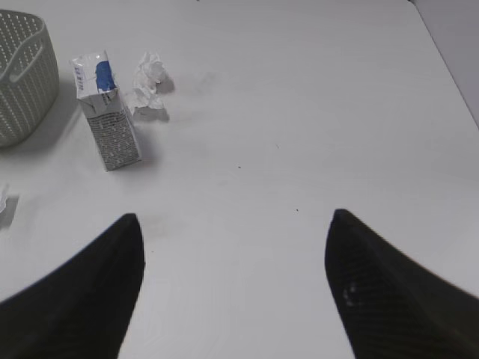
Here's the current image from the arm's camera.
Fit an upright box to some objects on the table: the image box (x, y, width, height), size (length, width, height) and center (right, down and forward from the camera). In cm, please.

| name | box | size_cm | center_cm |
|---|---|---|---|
| white carton | [71, 52, 70, 119] | [6.0, 3.8, 10.1] | [-12.9, -6.3, 36.8] |

